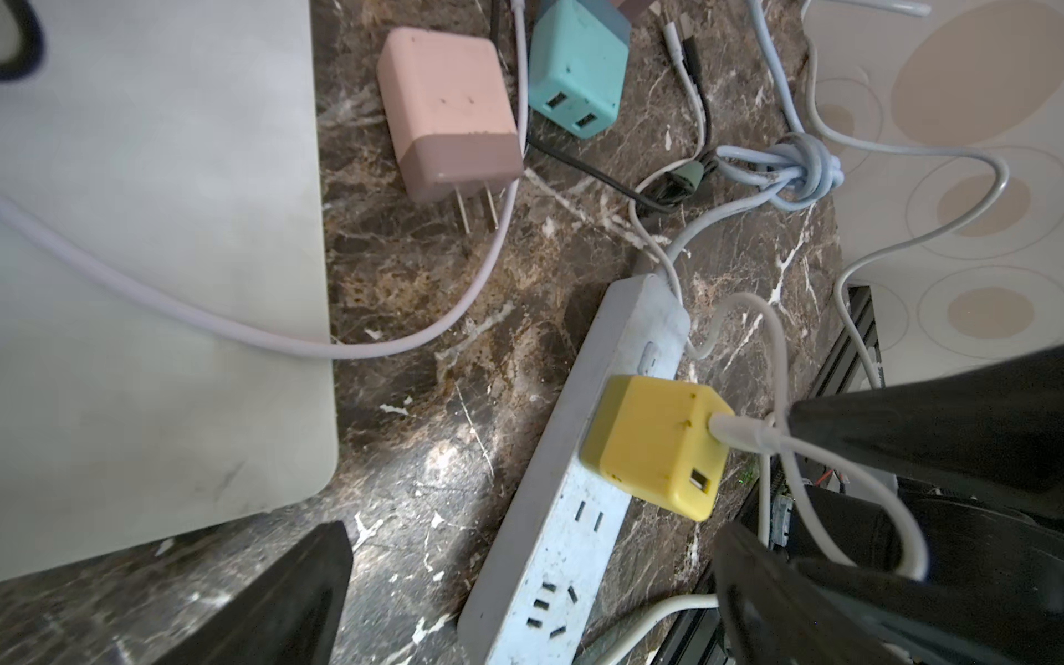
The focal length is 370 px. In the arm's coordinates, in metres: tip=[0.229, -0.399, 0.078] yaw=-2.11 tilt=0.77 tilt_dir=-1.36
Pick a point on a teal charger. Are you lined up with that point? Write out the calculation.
Teal charger: pixel (582, 33)
Going straight down, the gripper lands at: (432, 471)
Error right in the image ~ 0.052 m
Error up in the image ~ 0.170 m
Image right, in the arm's axes = (cos(yaw), sin(yaw)) = (cos(-2.11), sin(-2.11)) = (-0.513, -0.858)
Image up, in the arm's axes = (-sin(yaw), cos(yaw)) = (0.858, -0.513)
Move = error right * image right + error up * image up = 0.052 * (-0.513, -0.858) + 0.170 * (0.858, -0.513) = (0.119, -0.132) m
Target = tip + move = (0.229, -0.399) + (0.119, -0.132) = (0.348, -0.531) m
Length of the move = sqrt(0.119**2 + (-0.132)**2) = 0.178 m
Lined up (within 0.02 m)? 0.178 >= 0.02, so no
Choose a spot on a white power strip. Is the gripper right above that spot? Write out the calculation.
White power strip: pixel (522, 619)
Going straight down, the gripper lands at: (432, 471)
Error right in the image ~ 0.025 m
Error up in the image ~ -0.049 m
Image right, in the arm's axes = (cos(yaw), sin(yaw)) = (cos(-2.11), sin(-2.11)) = (-0.513, -0.858)
Image up, in the arm's axes = (-sin(yaw), cos(yaw)) = (0.858, -0.513)
Move = error right * image right + error up * image up = 0.025 * (-0.513, -0.858) + (-0.049) * (0.858, -0.513) = (-0.055, 0.004) m
Target = tip + move = (0.229, -0.399) + (-0.055, 0.004) = (0.174, -0.395) m
Length of the move = sqrt((-0.055)**2 + 0.004**2) = 0.055 m
Lined up (within 0.02 m)? 0.055 >= 0.02, so no
